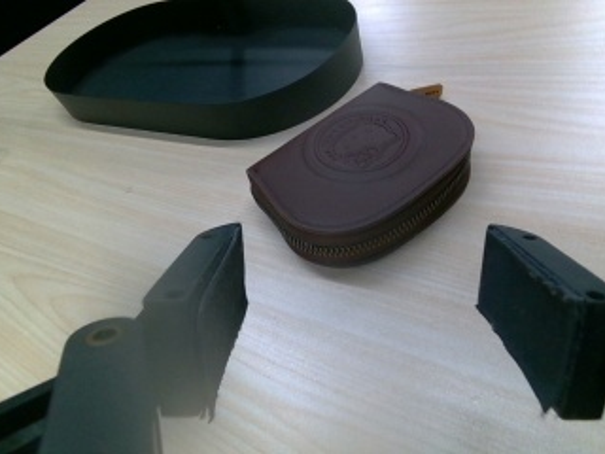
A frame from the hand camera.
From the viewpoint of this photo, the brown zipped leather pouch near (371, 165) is 192 millimetres away.
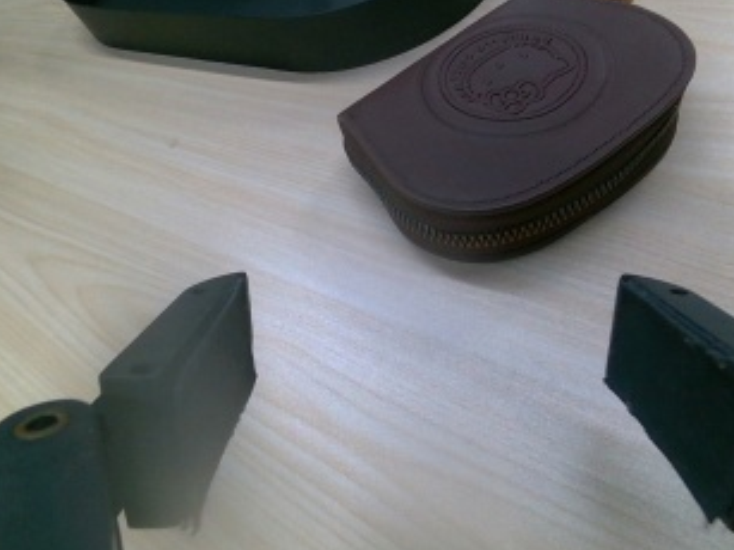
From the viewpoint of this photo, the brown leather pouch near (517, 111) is 159 millimetres away.
